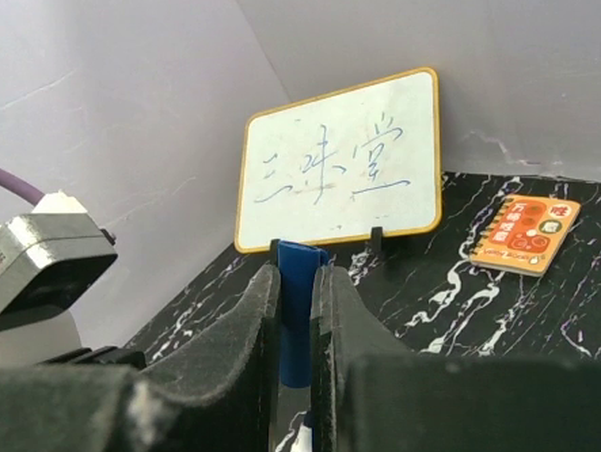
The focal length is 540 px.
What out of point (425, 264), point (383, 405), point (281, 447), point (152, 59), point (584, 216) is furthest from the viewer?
point (152, 59)

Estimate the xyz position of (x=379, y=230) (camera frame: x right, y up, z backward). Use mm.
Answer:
(90, -5, -606)

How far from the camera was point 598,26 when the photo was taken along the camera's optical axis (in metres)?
0.475

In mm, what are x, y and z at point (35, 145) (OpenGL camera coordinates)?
(-328, 100, -678)

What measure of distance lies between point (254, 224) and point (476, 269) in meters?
0.317

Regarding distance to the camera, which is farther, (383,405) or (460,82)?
(460,82)

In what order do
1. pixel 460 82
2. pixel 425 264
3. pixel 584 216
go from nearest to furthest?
pixel 584 216, pixel 425 264, pixel 460 82

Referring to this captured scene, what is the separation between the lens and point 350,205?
0.652 m

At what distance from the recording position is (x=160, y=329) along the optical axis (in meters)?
0.735

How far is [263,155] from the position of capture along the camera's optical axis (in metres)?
0.762

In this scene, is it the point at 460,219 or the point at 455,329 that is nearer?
the point at 455,329

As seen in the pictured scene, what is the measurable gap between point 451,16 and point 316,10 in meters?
0.208

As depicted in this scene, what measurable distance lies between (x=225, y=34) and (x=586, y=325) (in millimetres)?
637

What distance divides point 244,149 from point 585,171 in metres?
0.455

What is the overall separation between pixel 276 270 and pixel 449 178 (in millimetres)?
595

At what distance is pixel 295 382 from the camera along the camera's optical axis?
15.3 cm

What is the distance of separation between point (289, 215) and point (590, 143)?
0.367 m

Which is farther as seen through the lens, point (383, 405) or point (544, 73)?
point (544, 73)

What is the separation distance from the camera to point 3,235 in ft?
0.619

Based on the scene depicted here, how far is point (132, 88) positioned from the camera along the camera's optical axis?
2.422ft

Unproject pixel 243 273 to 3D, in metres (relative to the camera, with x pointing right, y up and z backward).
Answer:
(-0.078, -0.066, -0.748)

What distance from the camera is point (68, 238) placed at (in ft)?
0.660

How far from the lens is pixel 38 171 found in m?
0.683
